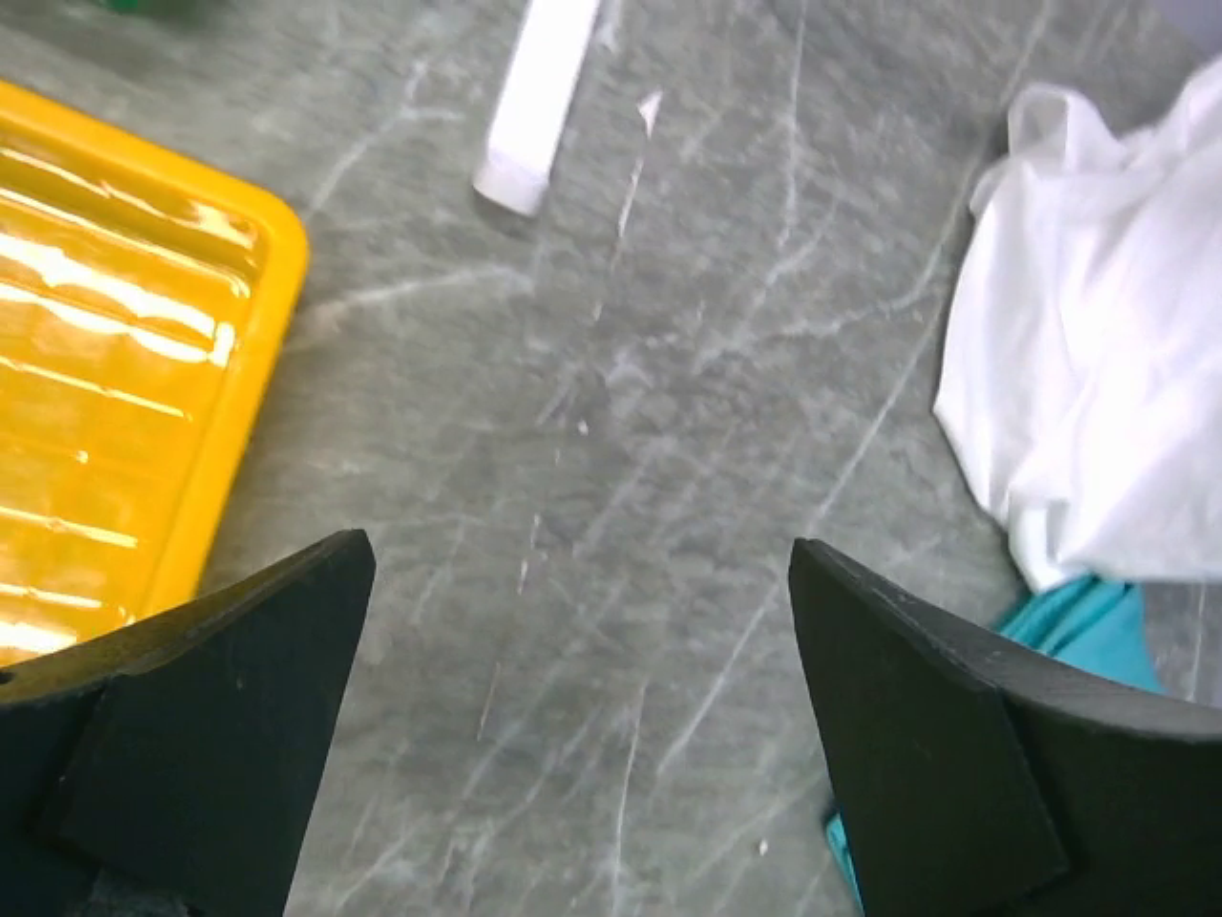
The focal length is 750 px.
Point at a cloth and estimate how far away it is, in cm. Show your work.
Position in the image: (1079, 392)
Edges: (1077, 94), (1077, 575)
Span in the image = 575 − 94 = 481 px
Real span ≈ 31.7 cm
Distance from the camera = focal length × real span ÷ span in the image = 750 × 31.7 ÷ 481 = 49.4 cm
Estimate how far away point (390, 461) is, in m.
0.313
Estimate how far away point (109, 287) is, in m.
0.267
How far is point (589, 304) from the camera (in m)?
0.353
